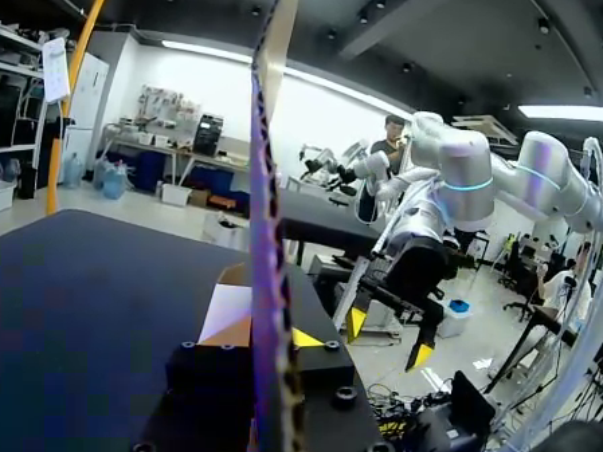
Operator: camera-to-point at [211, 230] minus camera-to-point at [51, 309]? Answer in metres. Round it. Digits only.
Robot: 2.1
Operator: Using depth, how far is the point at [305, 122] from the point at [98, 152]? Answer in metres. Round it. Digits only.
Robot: 3.5
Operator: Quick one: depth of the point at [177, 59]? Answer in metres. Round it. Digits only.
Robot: 4.0
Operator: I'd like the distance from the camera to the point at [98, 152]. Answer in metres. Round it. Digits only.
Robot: 3.5
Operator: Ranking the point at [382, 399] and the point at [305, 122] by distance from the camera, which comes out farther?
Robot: point at [305, 122]
